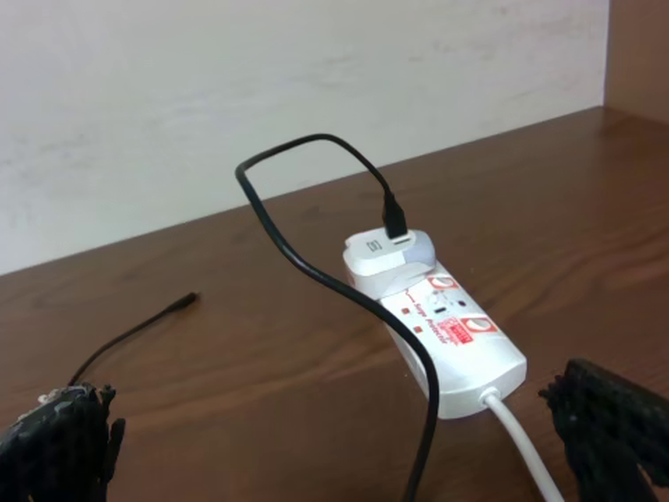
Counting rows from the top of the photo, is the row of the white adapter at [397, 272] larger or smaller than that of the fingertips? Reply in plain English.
The row number is smaller for the white adapter at [397, 272].
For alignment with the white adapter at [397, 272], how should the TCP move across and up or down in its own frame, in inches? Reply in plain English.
Go 2.4 inches right and 3.5 inches down.
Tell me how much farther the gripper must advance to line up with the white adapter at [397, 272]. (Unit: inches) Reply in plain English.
9.2 inches.
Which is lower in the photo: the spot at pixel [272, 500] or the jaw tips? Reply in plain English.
The spot at pixel [272, 500] is lower in the photo.
